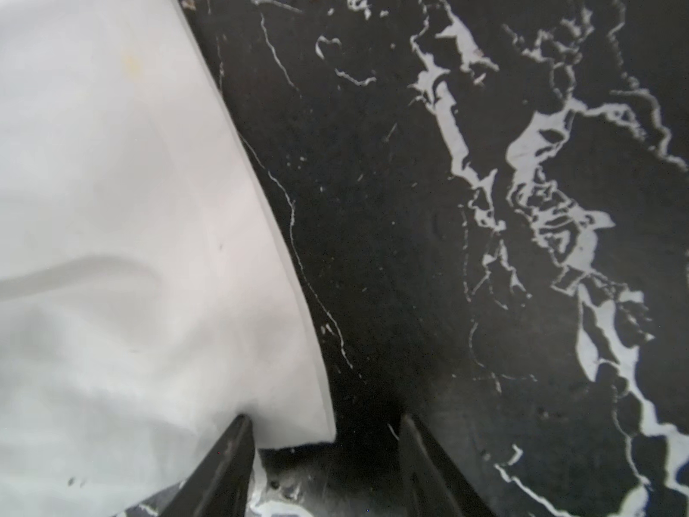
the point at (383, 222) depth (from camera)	9.9 cm
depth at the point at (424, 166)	9.9 cm
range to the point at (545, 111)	10.1 cm
